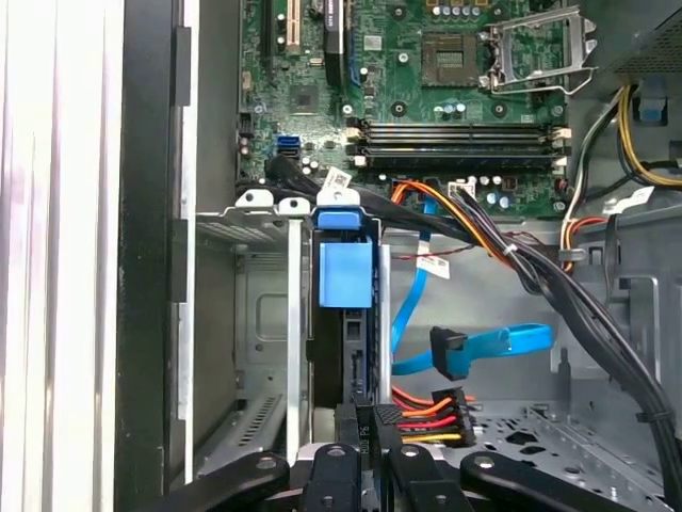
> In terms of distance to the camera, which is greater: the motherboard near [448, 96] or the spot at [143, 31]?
the motherboard near [448, 96]
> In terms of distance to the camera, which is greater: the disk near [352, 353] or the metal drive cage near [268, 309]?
the metal drive cage
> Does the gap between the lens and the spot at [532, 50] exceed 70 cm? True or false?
false
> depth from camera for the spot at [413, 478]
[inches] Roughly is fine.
around 4 in
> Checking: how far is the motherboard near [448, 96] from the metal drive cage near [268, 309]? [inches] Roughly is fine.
around 8 in
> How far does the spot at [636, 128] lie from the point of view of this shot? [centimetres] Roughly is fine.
around 32 cm
